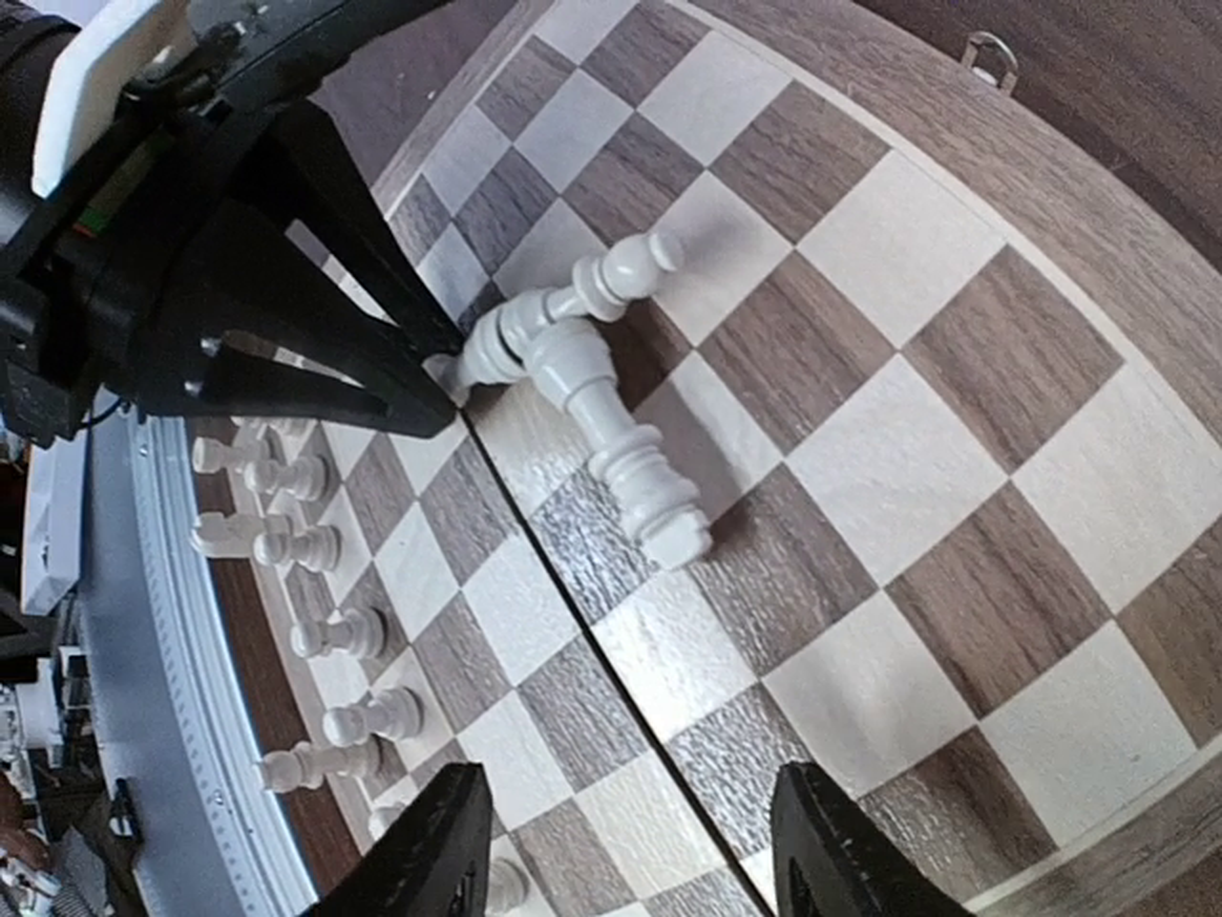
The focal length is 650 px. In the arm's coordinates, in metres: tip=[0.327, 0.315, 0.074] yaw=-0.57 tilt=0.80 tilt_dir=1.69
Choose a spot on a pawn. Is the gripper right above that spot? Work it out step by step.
Pawn: at (392, 717)
Going straight down, the gripper lands at: (726, 747)
Error right in the image ≈ -0.099 m
Error up in the image ≈ -0.007 m (as if seen from straight overhead; perspective puts the point's pixel above the landing spot)
Image right, in the arm's axes = (cos(yaw), sin(yaw)) = (cos(-0.57), sin(-0.57)) = (0.842, -0.540)
Image up, in the arm's axes = (-sin(yaw), cos(yaw)) = (0.540, 0.842)
Move = error right × image right + error up × image up = -0.099 × (0.842, -0.540) + (-0.007) × (0.540, 0.842) = (-0.087, 0.048) m
Goal = tip + move = (0.327, 0.315) + (-0.087, 0.048) = (0.240, 0.363) m
Length of the move = √((-0.087)² + 0.048²) = 0.099 m
Lined up (within 0.02 m)? 0.099 ≥ 0.02, so no
